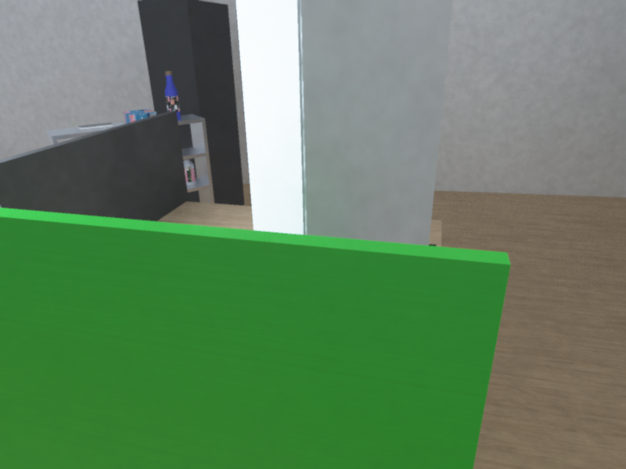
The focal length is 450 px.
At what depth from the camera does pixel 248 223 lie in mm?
1198

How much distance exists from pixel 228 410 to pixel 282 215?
0.37 metres

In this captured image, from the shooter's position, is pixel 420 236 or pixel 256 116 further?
pixel 420 236

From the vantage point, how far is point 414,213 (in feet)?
2.85

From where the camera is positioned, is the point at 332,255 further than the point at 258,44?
No

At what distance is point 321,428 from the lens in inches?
16.68

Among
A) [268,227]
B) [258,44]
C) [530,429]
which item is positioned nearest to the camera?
[258,44]

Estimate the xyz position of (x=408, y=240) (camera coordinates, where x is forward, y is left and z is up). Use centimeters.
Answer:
(88.5, -19.0, -1.2)

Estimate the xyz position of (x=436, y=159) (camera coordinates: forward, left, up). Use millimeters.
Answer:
(858, -237, 144)

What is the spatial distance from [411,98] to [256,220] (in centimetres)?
34.8

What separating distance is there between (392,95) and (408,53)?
71 mm

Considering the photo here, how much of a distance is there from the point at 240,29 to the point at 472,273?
0.56 meters

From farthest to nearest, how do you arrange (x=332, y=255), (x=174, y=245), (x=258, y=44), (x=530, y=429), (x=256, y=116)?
1. (x=530, y=429)
2. (x=256, y=116)
3. (x=258, y=44)
4. (x=174, y=245)
5. (x=332, y=255)

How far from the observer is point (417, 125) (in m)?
0.79

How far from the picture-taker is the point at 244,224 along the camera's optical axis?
46.99 inches

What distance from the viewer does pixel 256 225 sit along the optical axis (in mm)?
832

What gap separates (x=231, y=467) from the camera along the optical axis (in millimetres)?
481

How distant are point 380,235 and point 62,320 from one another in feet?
1.77

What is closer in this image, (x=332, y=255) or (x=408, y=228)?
(x=332, y=255)

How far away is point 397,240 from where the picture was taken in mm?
862

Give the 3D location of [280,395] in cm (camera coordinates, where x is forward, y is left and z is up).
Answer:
(42.0, 3.1, -15.2)

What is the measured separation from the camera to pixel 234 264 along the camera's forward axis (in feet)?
1.22

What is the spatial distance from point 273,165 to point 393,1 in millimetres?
307
